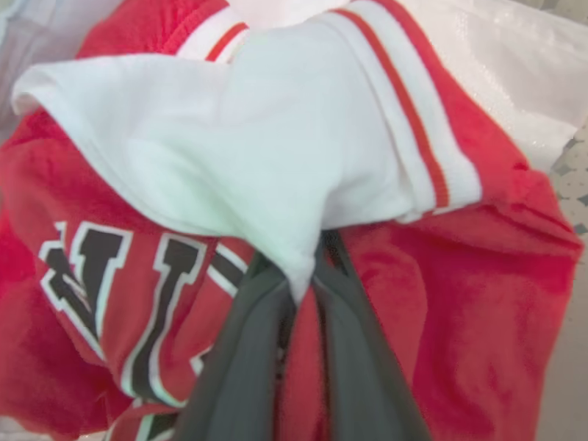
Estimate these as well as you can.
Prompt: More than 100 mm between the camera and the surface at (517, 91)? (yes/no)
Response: yes

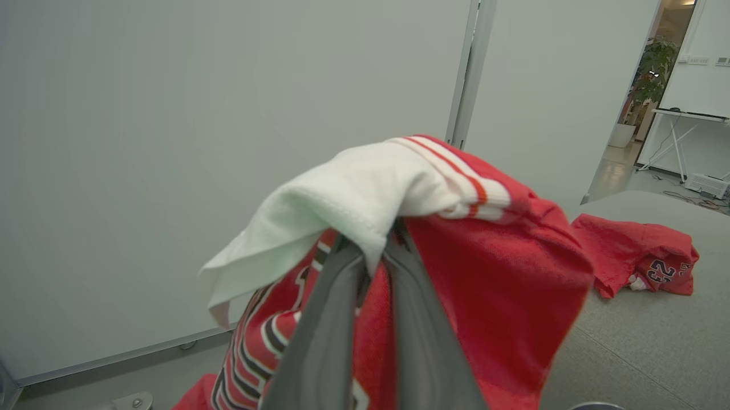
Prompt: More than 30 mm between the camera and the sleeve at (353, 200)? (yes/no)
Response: yes

